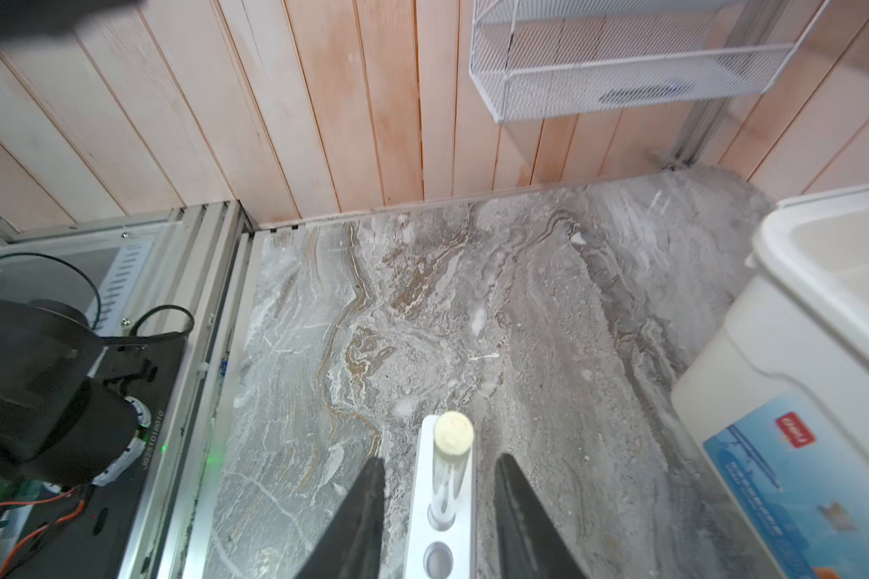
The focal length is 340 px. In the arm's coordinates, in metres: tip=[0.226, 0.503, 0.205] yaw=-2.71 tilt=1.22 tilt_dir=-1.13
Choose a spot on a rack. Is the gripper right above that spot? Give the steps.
Rack: at (415, 506)
Spot straight below the gripper: (440, 547)
Error right in the image ≈ -0.015 m
Error up in the image ≈ 0.019 m
Image right, in the arm's axes = (cos(yaw), sin(yaw)) = (cos(-2.71), sin(-2.71)) = (-0.908, -0.418)
Image up, in the arm's axes = (-sin(yaw), cos(yaw)) = (0.418, -0.908)
Move = error right · image right + error up · image up = -0.015 · (-0.908, -0.418) + 0.019 · (0.418, -0.908) = (0.022, -0.011) m
Target = tip + move = (0.226, 0.503) + (0.022, -0.011) = (0.248, 0.492) m
Distance to move = √(0.022² + (-0.011)²) = 0.025 m
Lined up (within 0.02 m)? 0.025 ≥ 0.02, so no
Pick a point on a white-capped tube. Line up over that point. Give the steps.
White-capped tube: at (453, 433)
Spot straight below the gripper: (440, 547)
Error right in the image ≈ 0.006 m
Error up in the image ≈ 0.019 m
Image right, in the arm's axes = (cos(yaw), sin(yaw)) = (cos(-2.71), sin(-2.71)) = (-0.908, -0.418)
Image up, in the arm's axes = (-sin(yaw), cos(yaw)) = (0.418, -0.908)
Move = error right · image right + error up · image up = 0.006 · (-0.908, -0.418) + 0.019 · (0.418, -0.908) = (0.002, -0.020) m
Target = tip + move = (0.226, 0.503) + (0.002, -0.020) = (0.228, 0.483) m
Distance to move = √(0.002² + (-0.020)²) = 0.02010 m
Lined up before the move (within 0.02 m)? 0.02010 ≥ 0.02, so no
